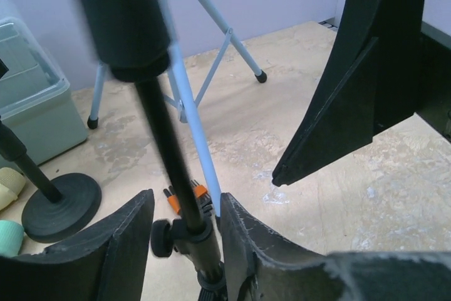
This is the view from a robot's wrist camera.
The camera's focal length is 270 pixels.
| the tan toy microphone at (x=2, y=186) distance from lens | 15.2 in. |
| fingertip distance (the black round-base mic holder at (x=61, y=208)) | 11.2 in. |
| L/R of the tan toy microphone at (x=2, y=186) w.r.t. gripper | Left. |
